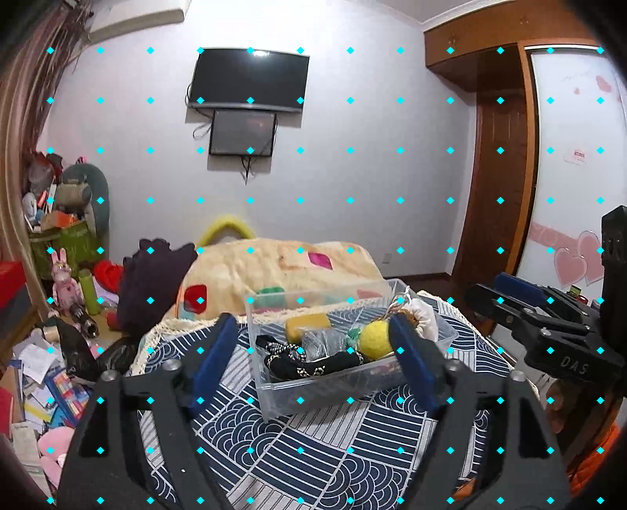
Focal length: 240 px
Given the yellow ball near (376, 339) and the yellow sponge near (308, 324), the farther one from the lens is the yellow sponge.
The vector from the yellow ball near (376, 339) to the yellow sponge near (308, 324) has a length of 109 millimeters.
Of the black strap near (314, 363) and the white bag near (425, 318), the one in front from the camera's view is the black strap.
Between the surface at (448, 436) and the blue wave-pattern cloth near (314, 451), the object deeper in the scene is the blue wave-pattern cloth near (314, 451).
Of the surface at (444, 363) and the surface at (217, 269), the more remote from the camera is the surface at (217, 269).
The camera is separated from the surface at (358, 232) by 1826 millimeters.
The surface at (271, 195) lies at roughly 1536 millimeters from the camera.
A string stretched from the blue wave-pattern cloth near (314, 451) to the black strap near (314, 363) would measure 106 millimeters.
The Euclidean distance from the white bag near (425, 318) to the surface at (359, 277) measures 575 millimeters.
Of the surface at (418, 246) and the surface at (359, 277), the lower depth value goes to the surface at (359, 277).
